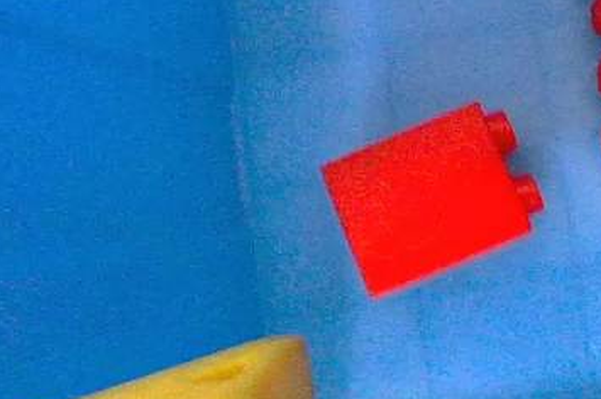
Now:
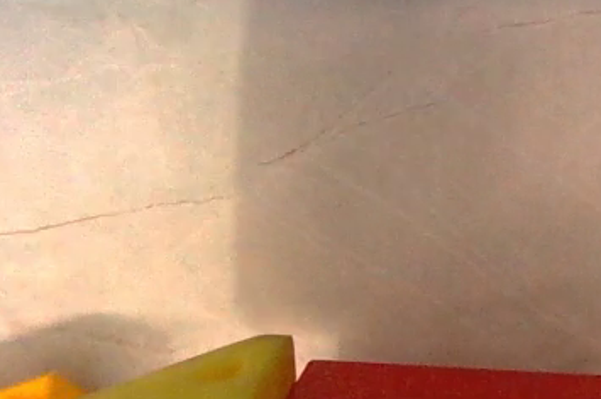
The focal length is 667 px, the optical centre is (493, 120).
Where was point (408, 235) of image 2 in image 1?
out of view
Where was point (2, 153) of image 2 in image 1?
out of view
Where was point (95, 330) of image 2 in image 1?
out of view
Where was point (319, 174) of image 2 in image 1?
out of view
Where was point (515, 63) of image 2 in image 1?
out of view
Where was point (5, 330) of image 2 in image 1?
out of view
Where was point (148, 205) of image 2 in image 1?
out of view
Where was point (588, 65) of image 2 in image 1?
out of view
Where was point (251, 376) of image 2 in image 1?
on the gripper
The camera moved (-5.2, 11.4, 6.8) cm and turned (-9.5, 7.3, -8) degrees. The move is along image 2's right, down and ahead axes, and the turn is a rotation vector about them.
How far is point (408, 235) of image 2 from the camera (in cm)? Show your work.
In image 1: out of view, so can't triangulate
Estimated depth ≈ 11.6 cm
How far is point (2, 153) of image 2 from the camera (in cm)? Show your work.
In image 1: out of view, so can't triangulate
Estimated depth ≈ 10.8 cm
